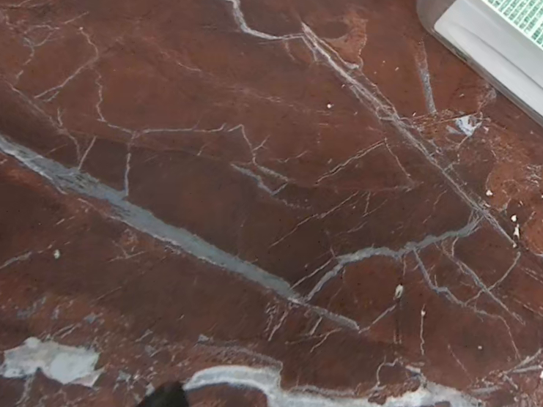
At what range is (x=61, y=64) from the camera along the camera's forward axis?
24.7 centimetres

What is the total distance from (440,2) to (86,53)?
6.17 inches

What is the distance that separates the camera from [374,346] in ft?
0.67

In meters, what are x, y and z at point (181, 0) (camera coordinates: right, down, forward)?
(-0.040, -0.090, 0.249)

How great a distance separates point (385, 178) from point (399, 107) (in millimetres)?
33

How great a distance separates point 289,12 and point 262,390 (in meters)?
0.16

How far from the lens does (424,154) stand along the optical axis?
0.22m

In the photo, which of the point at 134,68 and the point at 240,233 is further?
the point at 134,68

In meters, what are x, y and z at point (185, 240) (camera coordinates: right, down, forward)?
(-0.030, 0.012, 0.223)

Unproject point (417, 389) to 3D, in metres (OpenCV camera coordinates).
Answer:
(0.058, 0.069, 0.198)

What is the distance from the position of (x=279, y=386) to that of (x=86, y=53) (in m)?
0.16

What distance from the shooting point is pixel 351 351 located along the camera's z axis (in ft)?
0.67

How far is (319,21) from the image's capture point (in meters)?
0.24

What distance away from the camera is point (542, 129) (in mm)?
213

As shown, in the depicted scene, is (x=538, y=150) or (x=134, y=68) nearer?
(x=538, y=150)

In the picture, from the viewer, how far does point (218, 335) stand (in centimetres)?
21.4

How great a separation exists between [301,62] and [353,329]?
0.12m

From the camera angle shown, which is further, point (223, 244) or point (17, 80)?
point (17, 80)

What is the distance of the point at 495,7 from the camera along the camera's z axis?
18.5cm

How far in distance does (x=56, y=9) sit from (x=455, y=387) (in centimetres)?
23.1

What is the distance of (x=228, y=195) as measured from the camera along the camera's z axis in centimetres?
22.5
